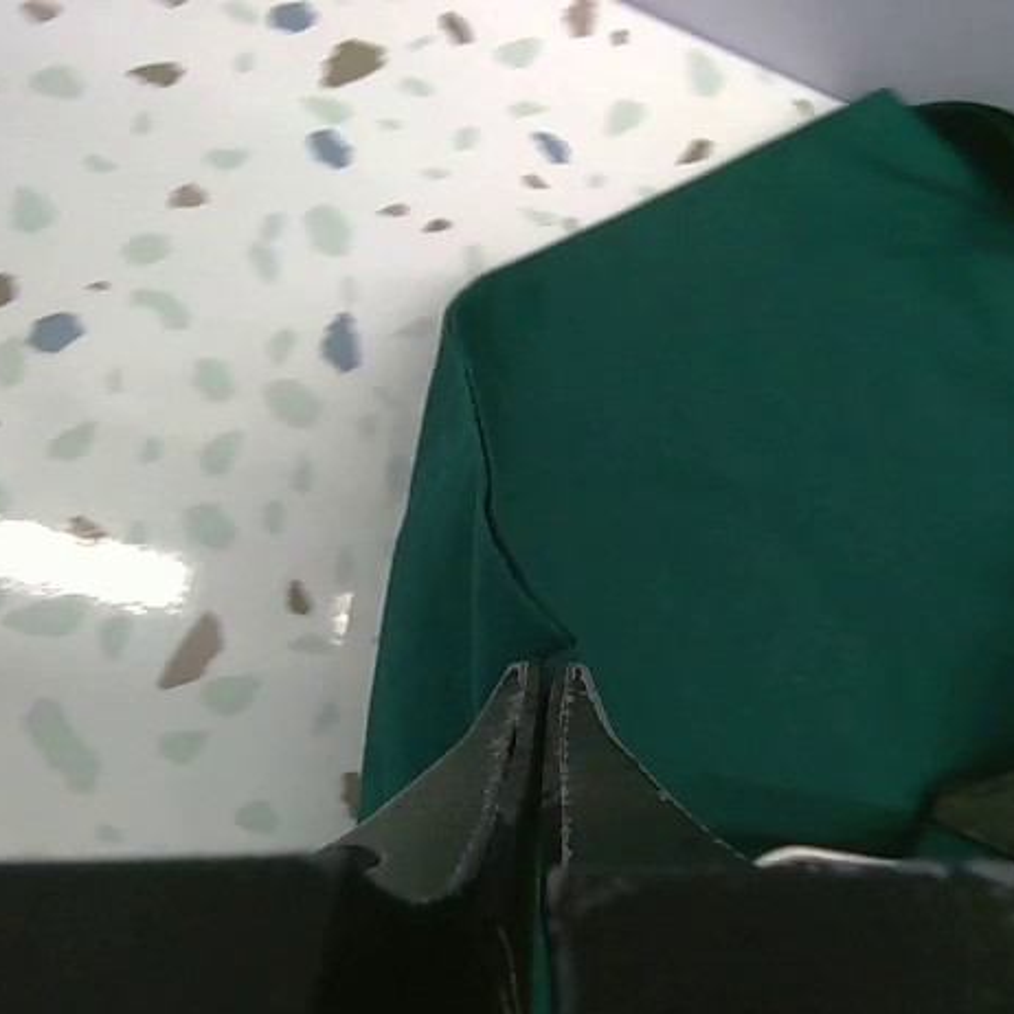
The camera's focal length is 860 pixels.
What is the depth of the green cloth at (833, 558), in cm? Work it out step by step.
True size: about 32.6 cm
Edges: (804, 839), (883, 94)
Apparent size = sqrt((883 - 804)^2 + (839 - 94)^2) = 749 px
Depth = focal length * true size / apparent size = 860 * 32.6 / 749 = 37.4 cm
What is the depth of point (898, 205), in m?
0.389
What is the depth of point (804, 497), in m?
0.358
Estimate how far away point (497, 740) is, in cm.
10.5
